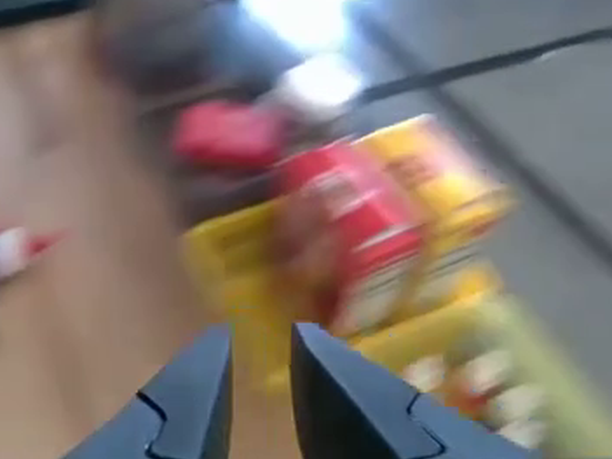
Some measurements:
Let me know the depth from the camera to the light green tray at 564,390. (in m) 0.31 meters from the camera.
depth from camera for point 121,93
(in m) About 0.51 meters from the camera.
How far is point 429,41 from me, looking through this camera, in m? Roughly 2.23 meters.
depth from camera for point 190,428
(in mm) Estimated at 63 millimeters.
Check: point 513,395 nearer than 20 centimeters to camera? Nope.
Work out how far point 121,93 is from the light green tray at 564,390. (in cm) Around 42 centimeters.
